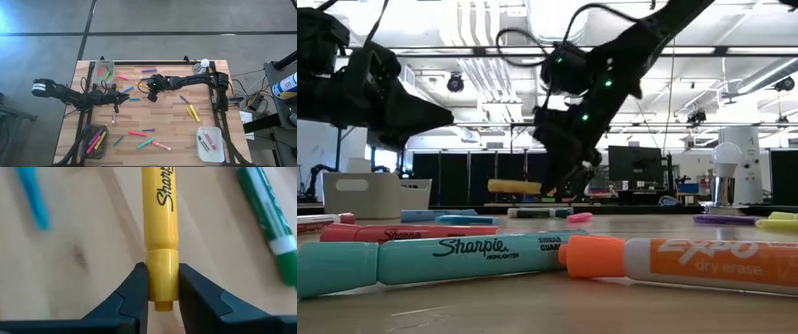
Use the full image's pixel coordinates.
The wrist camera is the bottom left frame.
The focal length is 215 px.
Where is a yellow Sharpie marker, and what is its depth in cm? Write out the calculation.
Position in the image: (159, 194)
Edges: (143, 217), (177, 215)
Size in pixels = √((177 - 143)² + (217 - 215)²) = 34 px
True size ≈ 1.7 cm
Distance from the camera = focal length · true size / size in pixels = 215 · 1.7 / 34 = 10.8 cm
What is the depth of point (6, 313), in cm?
14.6
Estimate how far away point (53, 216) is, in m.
0.166
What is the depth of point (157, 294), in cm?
9.6
